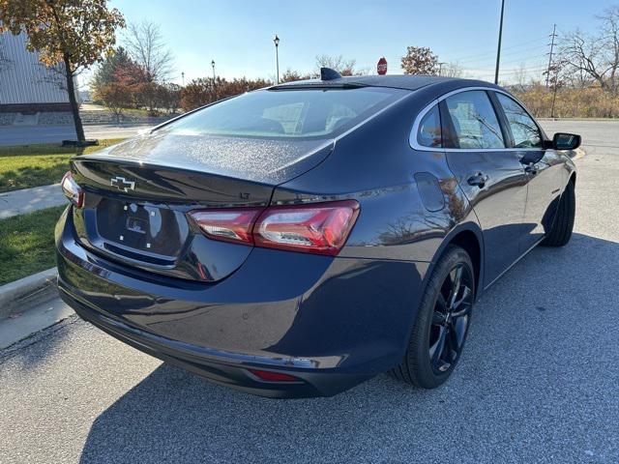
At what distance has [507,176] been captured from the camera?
3.03 metres

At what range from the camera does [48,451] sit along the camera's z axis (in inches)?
83.5

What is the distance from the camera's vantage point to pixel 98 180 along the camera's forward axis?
2184 millimetres

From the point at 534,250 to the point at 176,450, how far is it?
4.19 m

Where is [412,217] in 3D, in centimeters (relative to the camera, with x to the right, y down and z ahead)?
(46, -6, 203)

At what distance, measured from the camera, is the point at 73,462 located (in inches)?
80.9

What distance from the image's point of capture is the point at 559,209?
4707 mm

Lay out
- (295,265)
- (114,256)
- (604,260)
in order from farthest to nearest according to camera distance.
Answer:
1. (604,260)
2. (114,256)
3. (295,265)

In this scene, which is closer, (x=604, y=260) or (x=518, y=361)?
(x=518, y=361)

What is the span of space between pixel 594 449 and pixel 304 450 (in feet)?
4.35

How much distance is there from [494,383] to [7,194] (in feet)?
22.8

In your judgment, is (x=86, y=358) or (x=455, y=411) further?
(x=86, y=358)

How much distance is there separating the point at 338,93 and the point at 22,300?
282 cm

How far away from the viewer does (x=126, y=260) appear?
6.77ft

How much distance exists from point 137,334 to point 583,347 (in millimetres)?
2720

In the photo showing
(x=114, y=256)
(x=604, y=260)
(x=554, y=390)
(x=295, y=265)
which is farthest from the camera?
(x=604, y=260)

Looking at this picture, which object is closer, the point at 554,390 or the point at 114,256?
the point at 114,256

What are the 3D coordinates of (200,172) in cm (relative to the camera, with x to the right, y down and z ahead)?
(-44, -24, 182)

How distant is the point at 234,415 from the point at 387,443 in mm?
788

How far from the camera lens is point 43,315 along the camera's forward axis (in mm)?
3383

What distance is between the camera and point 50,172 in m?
8.59

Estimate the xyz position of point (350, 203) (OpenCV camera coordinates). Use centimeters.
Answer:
(16, -11, 179)

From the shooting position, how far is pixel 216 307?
175 centimetres
